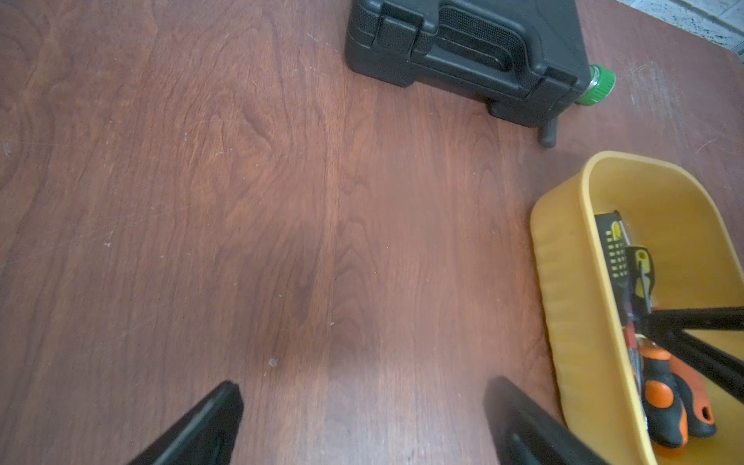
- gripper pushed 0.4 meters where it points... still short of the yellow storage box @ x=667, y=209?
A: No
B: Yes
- A
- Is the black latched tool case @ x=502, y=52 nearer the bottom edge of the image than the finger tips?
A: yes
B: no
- B
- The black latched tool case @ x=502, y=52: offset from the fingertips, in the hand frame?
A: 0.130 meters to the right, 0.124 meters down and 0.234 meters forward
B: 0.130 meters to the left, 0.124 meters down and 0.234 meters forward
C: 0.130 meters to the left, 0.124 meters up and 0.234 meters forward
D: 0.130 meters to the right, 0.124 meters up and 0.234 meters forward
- D
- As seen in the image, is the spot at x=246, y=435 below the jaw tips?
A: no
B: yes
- B
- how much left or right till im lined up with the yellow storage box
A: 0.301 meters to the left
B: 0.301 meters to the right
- B
